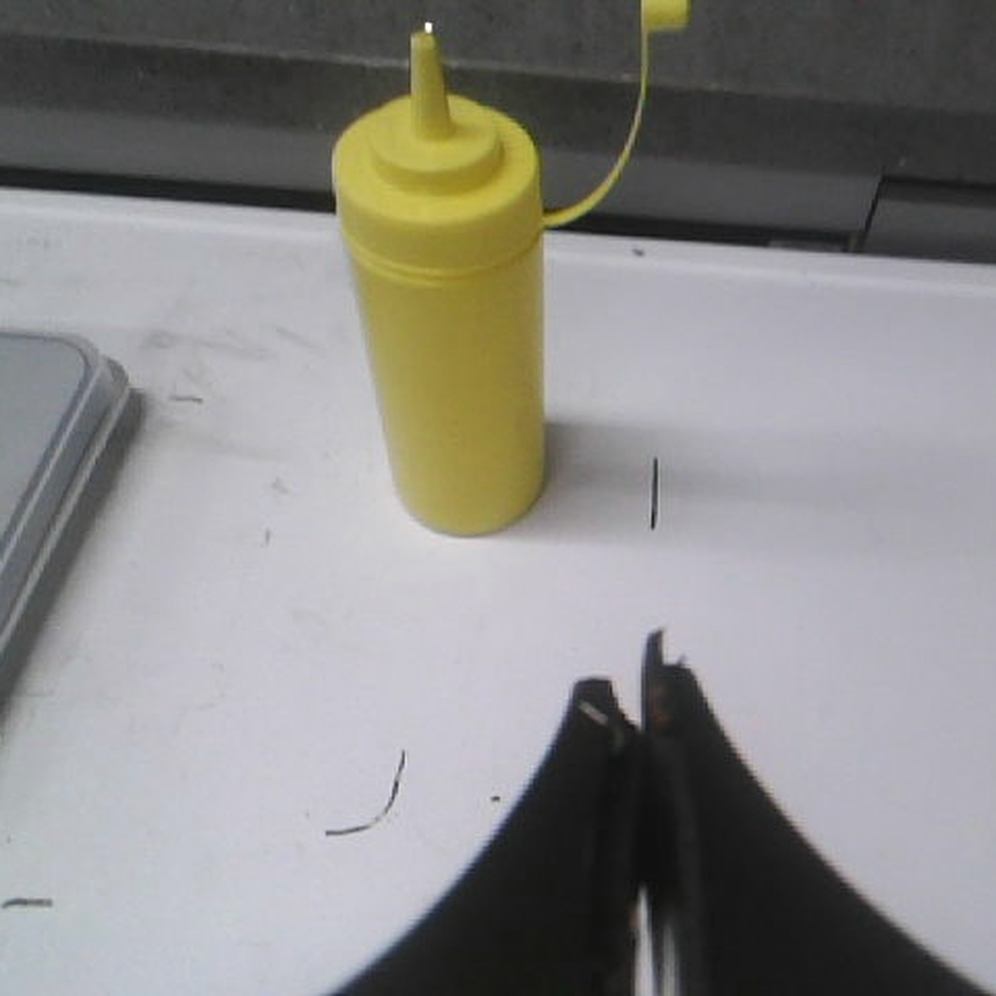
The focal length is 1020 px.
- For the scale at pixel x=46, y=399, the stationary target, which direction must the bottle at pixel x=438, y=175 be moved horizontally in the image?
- Left
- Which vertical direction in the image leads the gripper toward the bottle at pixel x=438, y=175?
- Up
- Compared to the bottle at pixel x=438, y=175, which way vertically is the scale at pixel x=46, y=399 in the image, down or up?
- Down
